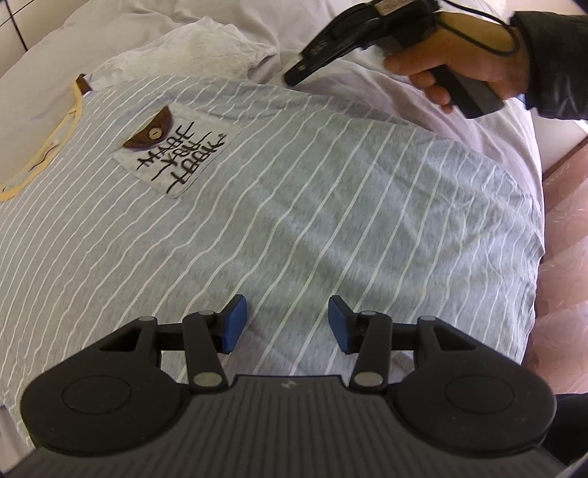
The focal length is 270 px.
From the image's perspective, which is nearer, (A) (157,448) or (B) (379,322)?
(A) (157,448)

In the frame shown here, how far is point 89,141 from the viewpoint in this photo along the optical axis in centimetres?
23.8

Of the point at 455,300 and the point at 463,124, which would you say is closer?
the point at 455,300

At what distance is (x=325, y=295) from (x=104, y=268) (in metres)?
0.168

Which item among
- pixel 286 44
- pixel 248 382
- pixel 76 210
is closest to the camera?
pixel 248 382

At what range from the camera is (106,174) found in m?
0.219

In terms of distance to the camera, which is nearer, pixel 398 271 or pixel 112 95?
pixel 398 271

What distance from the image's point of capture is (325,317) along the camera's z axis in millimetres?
161

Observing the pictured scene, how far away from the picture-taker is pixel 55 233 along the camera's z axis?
19.1 cm

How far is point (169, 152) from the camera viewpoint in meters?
0.228

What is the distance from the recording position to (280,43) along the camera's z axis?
0.319m

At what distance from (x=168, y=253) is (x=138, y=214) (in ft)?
0.167

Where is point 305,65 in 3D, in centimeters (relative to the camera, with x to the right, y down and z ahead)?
(1.3, -15.9, 21.0)

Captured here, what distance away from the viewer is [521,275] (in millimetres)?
176

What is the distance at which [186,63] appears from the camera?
288mm

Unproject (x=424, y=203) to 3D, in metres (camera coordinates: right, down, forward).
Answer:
(0.102, -0.030, 0.192)

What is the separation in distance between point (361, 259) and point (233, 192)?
10.5 centimetres

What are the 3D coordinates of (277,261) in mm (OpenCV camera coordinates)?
(-9, 13, 177)

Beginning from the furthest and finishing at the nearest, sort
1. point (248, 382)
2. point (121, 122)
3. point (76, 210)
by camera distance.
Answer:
point (121, 122) > point (76, 210) > point (248, 382)

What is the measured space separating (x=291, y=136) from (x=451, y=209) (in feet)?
0.480

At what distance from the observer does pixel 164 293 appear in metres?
0.169

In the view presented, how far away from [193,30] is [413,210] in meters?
0.429

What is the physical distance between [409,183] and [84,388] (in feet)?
0.743
